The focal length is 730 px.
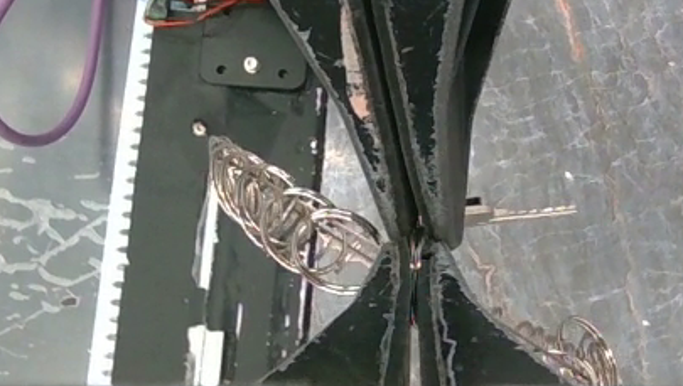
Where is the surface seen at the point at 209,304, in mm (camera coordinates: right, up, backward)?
(-80, -69, -465)

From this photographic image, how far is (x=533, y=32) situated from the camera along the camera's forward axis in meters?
0.478

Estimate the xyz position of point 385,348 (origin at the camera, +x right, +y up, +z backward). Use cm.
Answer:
(0.6, -1.9, -9.1)

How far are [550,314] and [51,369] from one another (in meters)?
0.308

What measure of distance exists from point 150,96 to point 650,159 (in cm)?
32.8

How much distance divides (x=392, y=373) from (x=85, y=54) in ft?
1.504

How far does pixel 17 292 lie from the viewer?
0.475 m

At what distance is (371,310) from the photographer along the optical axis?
105 mm

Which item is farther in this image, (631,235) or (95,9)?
(95,9)

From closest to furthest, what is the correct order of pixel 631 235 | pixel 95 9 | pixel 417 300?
pixel 417 300, pixel 631 235, pixel 95 9

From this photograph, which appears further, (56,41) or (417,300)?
(56,41)

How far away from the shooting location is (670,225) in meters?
0.453

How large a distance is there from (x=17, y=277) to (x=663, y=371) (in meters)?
0.406

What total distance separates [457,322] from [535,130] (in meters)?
0.391

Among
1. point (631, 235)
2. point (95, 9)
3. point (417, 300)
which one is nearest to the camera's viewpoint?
point (417, 300)

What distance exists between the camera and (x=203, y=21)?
0.485 meters

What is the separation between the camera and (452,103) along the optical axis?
5.23 inches

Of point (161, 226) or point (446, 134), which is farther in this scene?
point (161, 226)

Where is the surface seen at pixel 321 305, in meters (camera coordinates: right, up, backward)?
(-0.011, -0.071, -0.464)

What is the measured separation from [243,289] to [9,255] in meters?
0.147

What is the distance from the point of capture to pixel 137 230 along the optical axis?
473 mm

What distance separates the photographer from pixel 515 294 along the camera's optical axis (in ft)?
1.490

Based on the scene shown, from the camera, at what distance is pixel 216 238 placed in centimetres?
46.9
